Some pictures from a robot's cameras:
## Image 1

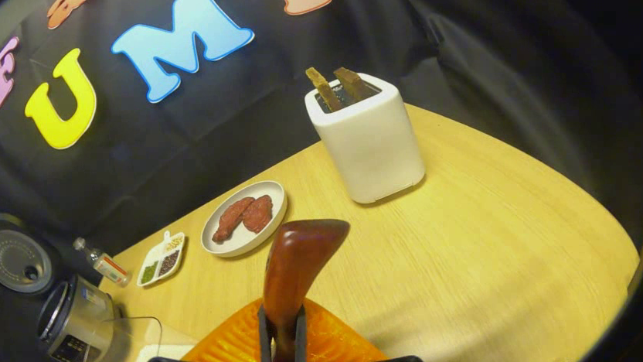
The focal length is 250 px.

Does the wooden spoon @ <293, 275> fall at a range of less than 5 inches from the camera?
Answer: Yes.
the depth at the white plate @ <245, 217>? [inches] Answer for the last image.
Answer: Maybe 19.0 inches.
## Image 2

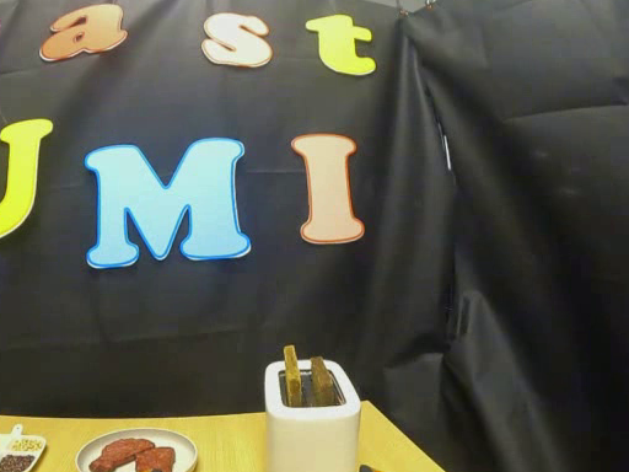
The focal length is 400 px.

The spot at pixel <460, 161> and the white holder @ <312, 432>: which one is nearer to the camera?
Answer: I'd say the white holder @ <312, 432>.
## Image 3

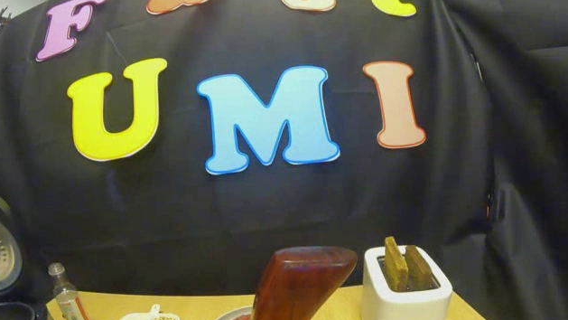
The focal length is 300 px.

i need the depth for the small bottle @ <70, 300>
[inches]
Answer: It's about 17.6 inches away.
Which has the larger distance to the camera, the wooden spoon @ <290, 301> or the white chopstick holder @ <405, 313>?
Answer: That would be the white chopstick holder.
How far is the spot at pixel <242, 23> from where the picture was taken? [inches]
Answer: The depth is 32.3 inches.
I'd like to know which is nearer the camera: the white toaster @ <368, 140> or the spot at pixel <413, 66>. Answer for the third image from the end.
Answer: Pretty sure it's the white toaster @ <368, 140>.
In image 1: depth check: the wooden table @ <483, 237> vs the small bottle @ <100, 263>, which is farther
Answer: The small bottle is more distant.
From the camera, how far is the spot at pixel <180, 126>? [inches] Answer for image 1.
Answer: It's about 24.6 inches away.
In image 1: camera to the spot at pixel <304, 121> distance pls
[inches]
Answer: Approximately 29.5 inches.
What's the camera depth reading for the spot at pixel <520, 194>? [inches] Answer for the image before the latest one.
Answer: Roughly 31.8 inches from the viewpoint.
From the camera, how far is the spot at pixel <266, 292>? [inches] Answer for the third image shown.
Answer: Close to 3.5 inches.
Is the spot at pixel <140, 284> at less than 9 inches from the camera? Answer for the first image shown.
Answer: No.
